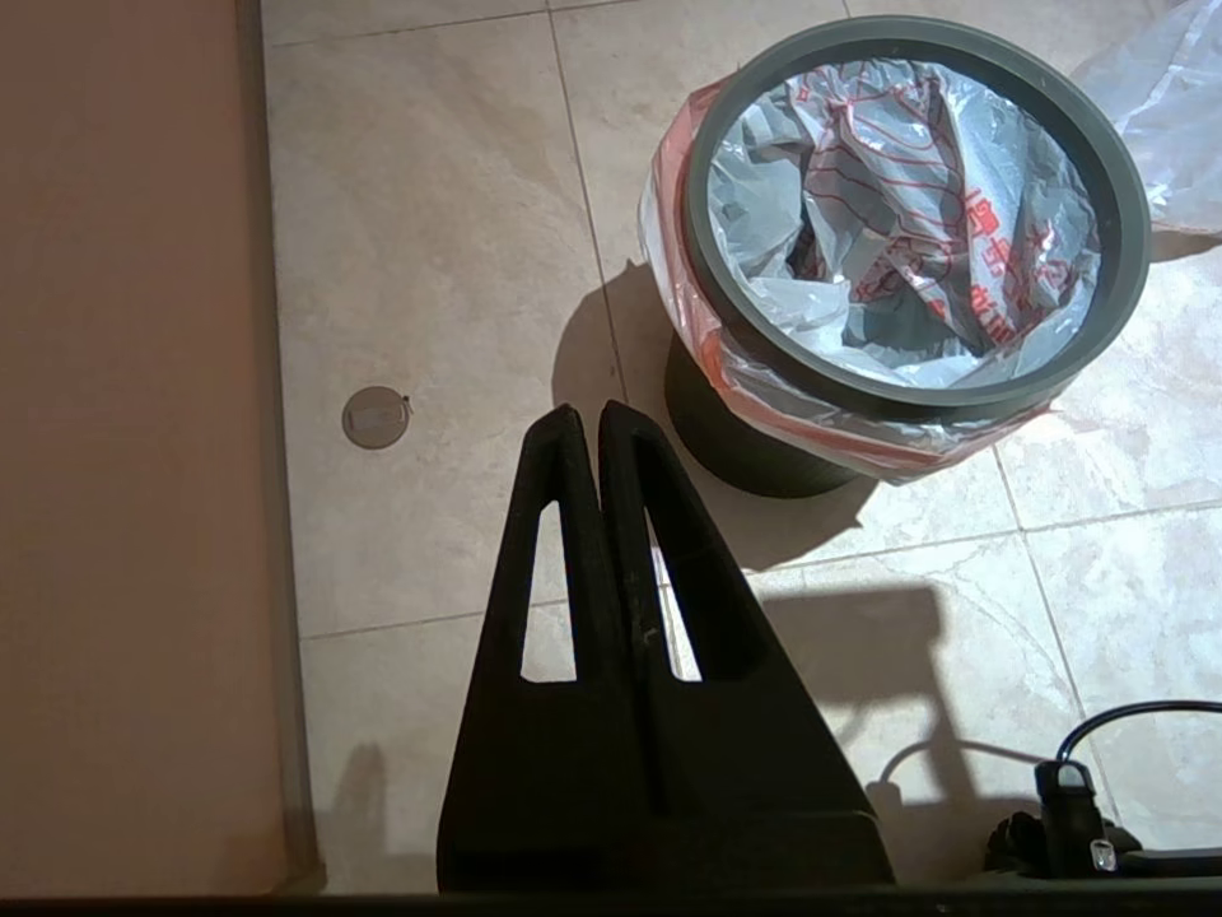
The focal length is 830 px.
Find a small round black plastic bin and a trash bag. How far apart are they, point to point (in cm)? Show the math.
Small round black plastic bin: at (756, 462), depth ≈ 63.9 cm
Trash bag: at (1209, 91), depth ≈ 65.9 cm
Gap in the image plane ≈ 47.8 cm
Depth gap = 65.9 - 63.9 = 2.0 cm
Total distance = sqrt(gap in the image plane^2 + depth gap^2) = sqrt(47.8^2 + 2.0^2) = 47.8 cm
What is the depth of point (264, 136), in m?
0.818
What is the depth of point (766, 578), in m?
0.680
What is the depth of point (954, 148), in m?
0.515
